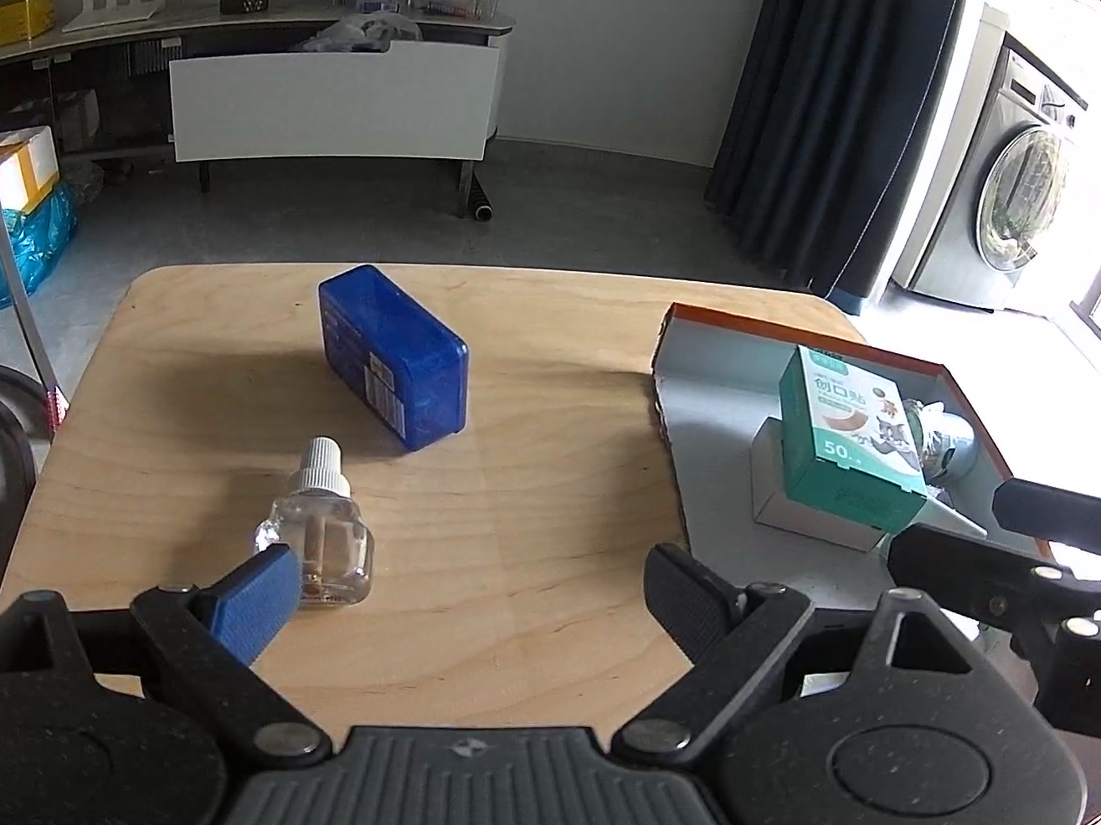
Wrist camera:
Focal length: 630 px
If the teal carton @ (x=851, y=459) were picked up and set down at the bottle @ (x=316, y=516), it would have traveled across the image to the left.
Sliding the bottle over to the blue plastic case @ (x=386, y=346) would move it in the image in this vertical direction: up.
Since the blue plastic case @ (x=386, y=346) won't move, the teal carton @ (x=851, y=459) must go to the left in the image to meet it.
